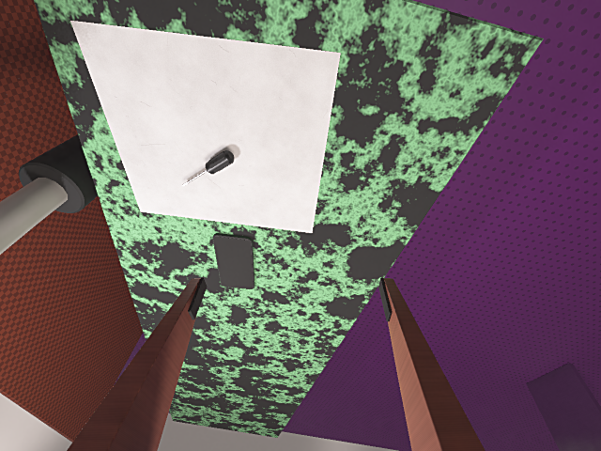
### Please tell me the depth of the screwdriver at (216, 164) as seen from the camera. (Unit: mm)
around 359 mm

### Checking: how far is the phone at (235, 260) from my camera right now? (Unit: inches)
around 19.5 in

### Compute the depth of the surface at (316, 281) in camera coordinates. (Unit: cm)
around 52.7 cm

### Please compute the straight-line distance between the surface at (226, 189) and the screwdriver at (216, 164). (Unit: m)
around 0.053 m

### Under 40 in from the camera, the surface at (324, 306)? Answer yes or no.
yes

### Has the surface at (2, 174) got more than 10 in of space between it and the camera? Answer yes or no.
yes

